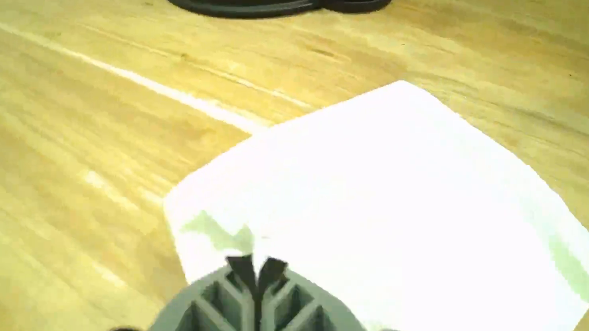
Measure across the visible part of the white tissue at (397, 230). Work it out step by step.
True span ≈ 15.4 cm
Endpoints: (230, 150), (580, 317)
Span in pixels = √((580 − 230)² + (317 − 150)²) = 388 px
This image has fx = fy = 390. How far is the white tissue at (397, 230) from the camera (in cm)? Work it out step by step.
Distance = focal length × true span ÷ span in pixels = 390 × 15.4 ÷ 388 = 15.5 cm
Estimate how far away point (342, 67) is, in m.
0.22
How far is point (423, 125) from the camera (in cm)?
17.8
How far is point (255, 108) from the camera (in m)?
0.20
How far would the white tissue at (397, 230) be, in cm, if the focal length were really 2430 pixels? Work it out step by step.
Distance = focal length × true span ÷ span in pixels = 2430 × 15.4 ÷ 388 = 96.4 cm
